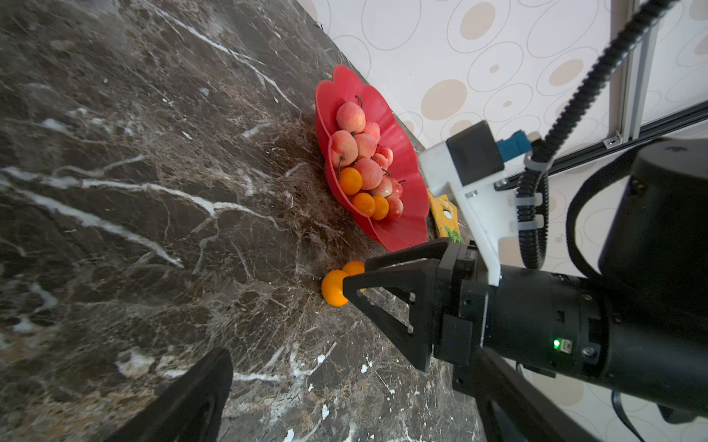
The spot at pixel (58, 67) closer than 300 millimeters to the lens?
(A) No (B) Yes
B
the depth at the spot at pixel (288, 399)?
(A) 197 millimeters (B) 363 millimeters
A
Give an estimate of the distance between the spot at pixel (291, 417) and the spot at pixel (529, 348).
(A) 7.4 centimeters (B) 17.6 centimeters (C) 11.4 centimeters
B
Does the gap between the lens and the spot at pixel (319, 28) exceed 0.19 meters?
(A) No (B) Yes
B
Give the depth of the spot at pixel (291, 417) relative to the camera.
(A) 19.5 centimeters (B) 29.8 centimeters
A
